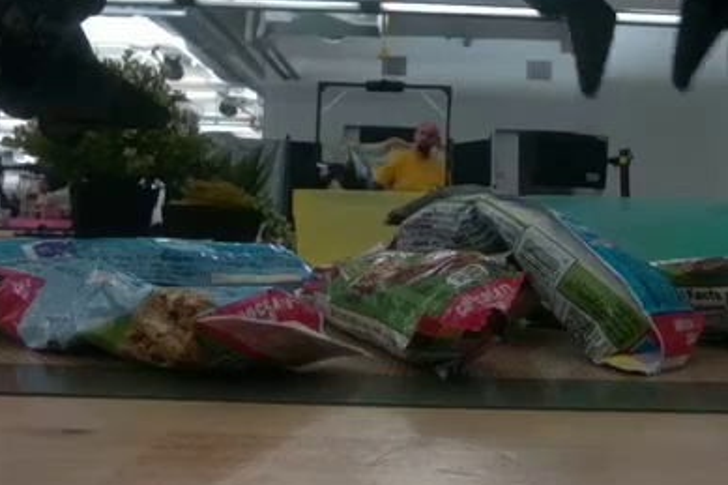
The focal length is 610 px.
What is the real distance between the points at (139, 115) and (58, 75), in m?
0.05
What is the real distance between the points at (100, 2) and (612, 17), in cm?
36.9
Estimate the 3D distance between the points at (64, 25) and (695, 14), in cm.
42.0
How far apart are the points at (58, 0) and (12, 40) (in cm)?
6.7
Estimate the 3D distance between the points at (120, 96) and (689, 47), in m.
0.35
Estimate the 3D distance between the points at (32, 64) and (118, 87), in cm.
4.9
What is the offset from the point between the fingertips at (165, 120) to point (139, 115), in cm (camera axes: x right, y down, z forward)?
-1.2, -0.3, -1.3
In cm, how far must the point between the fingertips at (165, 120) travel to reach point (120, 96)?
3.2
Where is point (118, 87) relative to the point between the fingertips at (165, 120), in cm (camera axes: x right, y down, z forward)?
-2.4, -2.1, -1.7
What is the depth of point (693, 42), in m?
0.31
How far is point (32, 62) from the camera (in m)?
0.37
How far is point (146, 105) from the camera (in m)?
0.41
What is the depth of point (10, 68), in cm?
37.1
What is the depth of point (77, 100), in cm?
39.3
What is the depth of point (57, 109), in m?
0.39
